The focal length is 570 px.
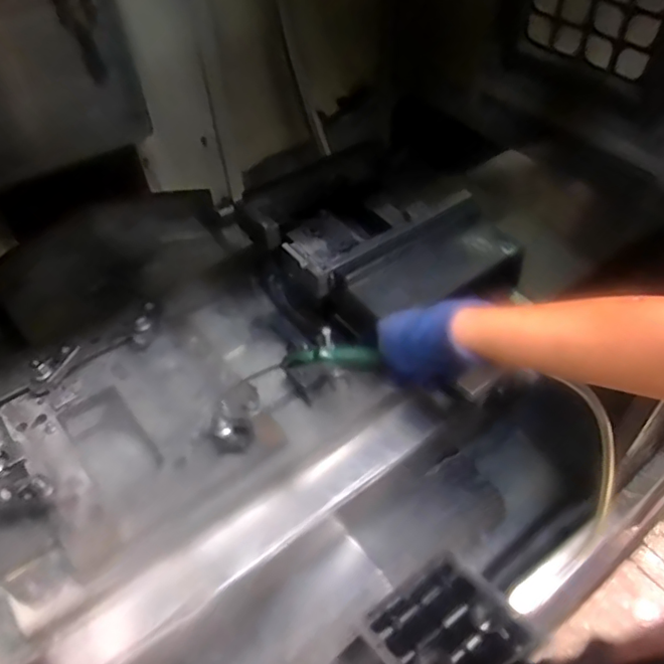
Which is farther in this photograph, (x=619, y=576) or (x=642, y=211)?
(x=642, y=211)

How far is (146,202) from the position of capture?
68.27 inches

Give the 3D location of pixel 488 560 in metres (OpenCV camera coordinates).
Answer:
(0.303, 0.444, 1.067)

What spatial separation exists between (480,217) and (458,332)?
0.59 m

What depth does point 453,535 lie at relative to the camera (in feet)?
3.60

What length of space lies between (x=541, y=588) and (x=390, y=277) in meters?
0.61

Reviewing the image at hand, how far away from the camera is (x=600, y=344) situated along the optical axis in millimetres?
408

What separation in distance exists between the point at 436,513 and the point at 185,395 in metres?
0.55

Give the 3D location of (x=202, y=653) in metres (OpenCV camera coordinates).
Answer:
(-0.229, 0.572, 1.007)

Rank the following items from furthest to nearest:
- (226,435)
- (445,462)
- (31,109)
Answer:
(31,109) → (445,462) → (226,435)

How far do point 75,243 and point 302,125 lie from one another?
2.372ft

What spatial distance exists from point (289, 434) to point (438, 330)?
511 mm

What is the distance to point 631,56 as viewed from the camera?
1.49m

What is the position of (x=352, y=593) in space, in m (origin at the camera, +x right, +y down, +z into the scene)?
(0.037, 0.464, 0.991)

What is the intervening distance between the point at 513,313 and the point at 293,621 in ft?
2.66

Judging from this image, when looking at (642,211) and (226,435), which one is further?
(642,211)

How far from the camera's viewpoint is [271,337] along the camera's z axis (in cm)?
103.9

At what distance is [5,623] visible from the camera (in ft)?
2.52

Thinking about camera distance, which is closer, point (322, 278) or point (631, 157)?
point (322, 278)

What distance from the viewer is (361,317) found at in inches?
37.22

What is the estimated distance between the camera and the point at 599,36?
1544 mm

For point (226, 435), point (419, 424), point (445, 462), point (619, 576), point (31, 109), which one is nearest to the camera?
point (226, 435)

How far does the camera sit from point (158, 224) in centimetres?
174.7
